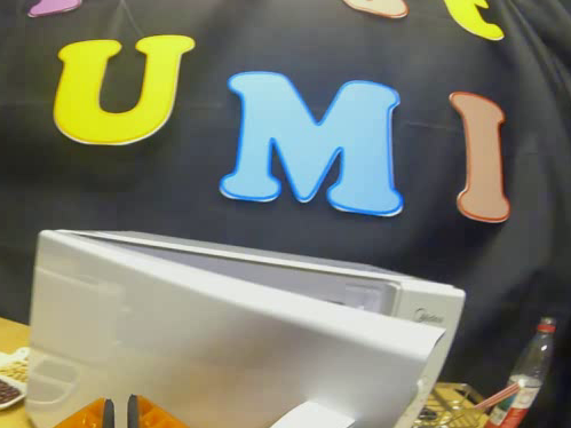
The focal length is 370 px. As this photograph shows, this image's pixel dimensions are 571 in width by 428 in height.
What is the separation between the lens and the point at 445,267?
682 mm

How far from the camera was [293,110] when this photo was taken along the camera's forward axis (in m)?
0.69

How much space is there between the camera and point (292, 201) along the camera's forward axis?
671mm

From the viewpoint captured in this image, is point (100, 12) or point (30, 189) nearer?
point (30, 189)

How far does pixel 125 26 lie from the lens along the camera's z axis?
723 millimetres

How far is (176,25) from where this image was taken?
72.9 cm

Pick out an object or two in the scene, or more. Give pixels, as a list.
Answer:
- white microwave (300,272)
- microwave door (231,375)
- clear plastic bottle (517,404)
- small wire basket (443,421)

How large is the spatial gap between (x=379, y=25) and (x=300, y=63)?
255 millimetres

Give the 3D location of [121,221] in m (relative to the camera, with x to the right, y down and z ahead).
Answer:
(-0.305, 0.014, 0.655)

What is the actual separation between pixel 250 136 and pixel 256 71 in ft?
0.54

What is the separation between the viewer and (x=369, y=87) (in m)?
0.71

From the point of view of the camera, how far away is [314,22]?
0.74 m

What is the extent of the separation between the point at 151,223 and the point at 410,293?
1.649 feet

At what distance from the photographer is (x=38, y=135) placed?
0.65m

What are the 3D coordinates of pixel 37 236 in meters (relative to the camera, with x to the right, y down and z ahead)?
(-0.492, 0.045, 0.631)

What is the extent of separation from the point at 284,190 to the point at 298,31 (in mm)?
407
